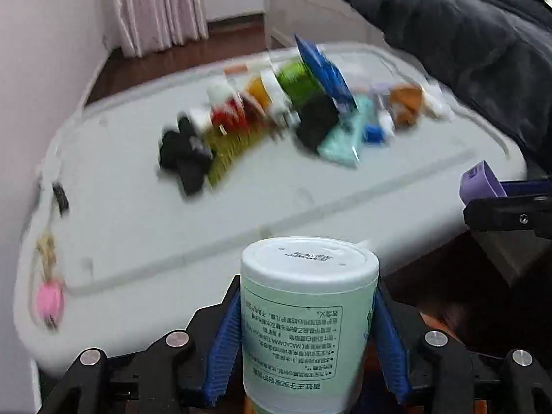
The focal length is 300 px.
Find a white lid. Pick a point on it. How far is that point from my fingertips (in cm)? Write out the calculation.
Where the fingertips would meet: pixel (307, 288), depth ≈ 13.1 cm
White lid: pixel (301, 266), depth ≈ 9.2 cm
Forward = object depth − fingertip depth = 9.2 − 13.1 = -3.9 cm
Right of the fingertips ≈ -0.2 cm
Down from the fingertips ≈ -1.7 cm
Total distance = √(forward² + right² + down²) = √((-3.9)² + (-0.2)² + (-1.7)²) = 4.3 cm
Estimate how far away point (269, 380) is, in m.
0.088
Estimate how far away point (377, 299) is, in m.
0.101
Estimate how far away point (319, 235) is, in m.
0.261
